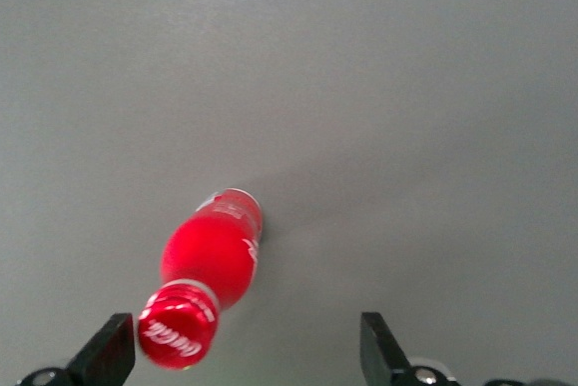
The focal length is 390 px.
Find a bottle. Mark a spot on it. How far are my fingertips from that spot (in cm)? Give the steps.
Where the fingertips would meet: at (243, 319), depth ≈ 15.5 cm
Bottle: at (210, 254), depth ≈ 17.3 cm
Forward = object depth - fingertip depth = 17.3 - 15.5 = 1.8 cm
Right of the fingertips ≈ -1.6 cm
Down from the fingertips ≈ -2.3 cm
Total distance = sqrt(forward^2 + right^2 + down^2) = sqrt(1.8^2 + (-1.6)^2 + (-2.3)^2) = 3.3 cm
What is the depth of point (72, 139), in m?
0.315
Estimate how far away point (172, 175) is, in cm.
32.0
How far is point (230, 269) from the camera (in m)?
0.174
